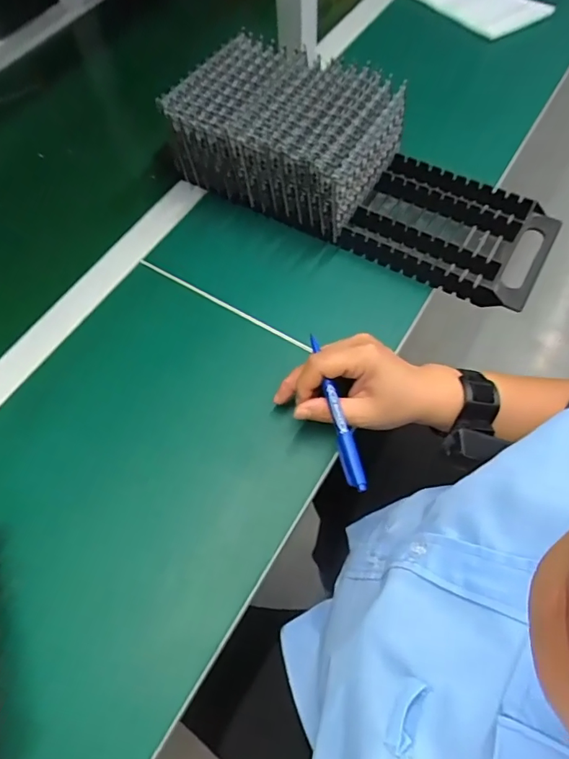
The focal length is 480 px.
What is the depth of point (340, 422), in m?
0.387
